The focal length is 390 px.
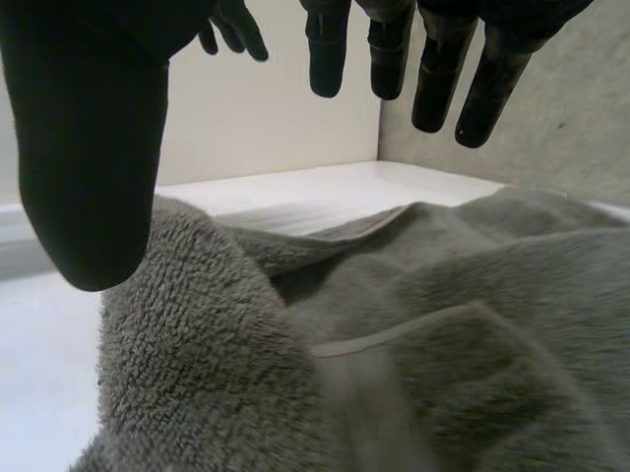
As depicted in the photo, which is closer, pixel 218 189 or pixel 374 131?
pixel 218 189

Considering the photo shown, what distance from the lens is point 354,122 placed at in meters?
0.787

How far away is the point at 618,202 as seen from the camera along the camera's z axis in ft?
1.695

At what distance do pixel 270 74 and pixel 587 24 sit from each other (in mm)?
458

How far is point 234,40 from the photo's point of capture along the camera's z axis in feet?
1.044

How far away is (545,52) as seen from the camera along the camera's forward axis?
555 mm

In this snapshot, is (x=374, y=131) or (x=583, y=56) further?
(x=374, y=131)

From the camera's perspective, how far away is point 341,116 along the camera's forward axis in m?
0.764

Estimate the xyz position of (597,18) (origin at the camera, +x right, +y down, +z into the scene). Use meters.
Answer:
(0.372, -0.280, 0.501)

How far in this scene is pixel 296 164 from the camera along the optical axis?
0.734 meters

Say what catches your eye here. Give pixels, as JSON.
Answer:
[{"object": "towel", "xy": [393, 353]}]

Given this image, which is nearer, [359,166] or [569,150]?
[569,150]

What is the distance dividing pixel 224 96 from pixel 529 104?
0.473 m

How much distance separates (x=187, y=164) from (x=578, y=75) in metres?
0.586

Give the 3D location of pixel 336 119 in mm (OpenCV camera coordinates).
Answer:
(48, -222, 760)

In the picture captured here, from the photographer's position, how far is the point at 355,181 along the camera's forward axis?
0.624 m

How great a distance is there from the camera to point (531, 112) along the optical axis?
1.930ft

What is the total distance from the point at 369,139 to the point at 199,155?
367mm
